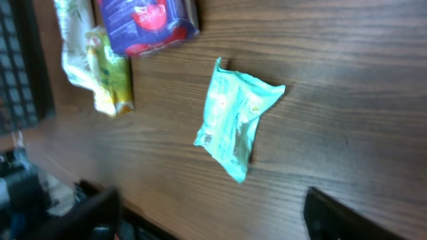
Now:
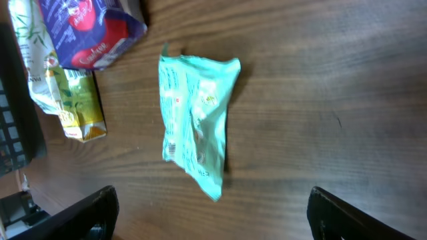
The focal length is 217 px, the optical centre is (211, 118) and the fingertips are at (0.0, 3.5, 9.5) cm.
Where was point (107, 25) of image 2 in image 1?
[174, 32]
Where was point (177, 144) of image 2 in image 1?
[214, 136]
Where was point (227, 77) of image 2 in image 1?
[273, 96]
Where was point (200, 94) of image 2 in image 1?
[248, 104]
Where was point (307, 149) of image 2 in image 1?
[318, 156]
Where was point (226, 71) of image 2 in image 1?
[272, 92]
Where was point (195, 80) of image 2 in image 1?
[246, 94]
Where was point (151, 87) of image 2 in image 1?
[192, 82]
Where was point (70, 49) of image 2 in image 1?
[128, 39]
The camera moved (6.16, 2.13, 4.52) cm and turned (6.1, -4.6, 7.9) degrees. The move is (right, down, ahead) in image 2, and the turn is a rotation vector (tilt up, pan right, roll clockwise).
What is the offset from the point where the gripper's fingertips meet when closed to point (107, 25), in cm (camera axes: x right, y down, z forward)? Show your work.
Same point in image 1: (174, 32)
Lens distortion: small
With the camera's turn undone = (174, 32) rotated by (-6.1, 4.6, -7.9) degrees = (183, 63)
Parallax in x = 183 - 107 = 76 px
Pixels from centre = 183 - 211 = -28 px
Depth = (focal length * move right - pixels from centre * move ahead) / parallax = (217 * 6.16 - (-28) * 4.52) / 76 = (1336.72 - (-126.56)) / 76 = 1463.28 / 76 = 19.3 cm
Right of the camera = (x - centre x) * depth / focal length = (107 - 211) * 19.3 / 217 = -9.2 cm
Down from the camera = (y - centre y) * depth / focal length = (25 - 118) * 19.3 / 217 = -8.3 cm
From the fingertips = (right, down, depth) - fingertips = (-9.2, -8.3, 19.3) - (0.0, 3.5, 9.5) = (-9.2, -11.8, 9.8) cm
Would closing now pinch that exact spot? no
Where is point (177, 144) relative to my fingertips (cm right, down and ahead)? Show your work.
Same point in image 1: (214, 136)
Lens distortion: small
With the camera's turn undone = (214, 136) rotated by (-6.1, 4.6, -7.9) degrees = (236, 158)
Parallax in x = 236 - 177 = 59 px
Pixels from centre = 236 - 211 = 25 px
Depth = (focal length * move right - pixels from centre * move ahead) / parallax = (217 * 6.16 - 25 * 4.52) / 59 = (1336.72 - 113) / 59 = 1223.72 / 59 = 20.7 cm
Right of the camera = (x - centre x) * depth / focal length = (177 - 211) * 20.7 / 217 = -3.2 cm
Down from the camera = (y - centre y) * depth / focal length = (144 - 118) * 20.7 / 217 = 2.5 cm
From the fingertips = (right, down, depth) - fingertips = (-3.2, 2.5, 20.7) - (0.0, 3.5, 9.5) = (-3.2, -1.0, 11.2) cm
Would closing now pinch that exact spot? no
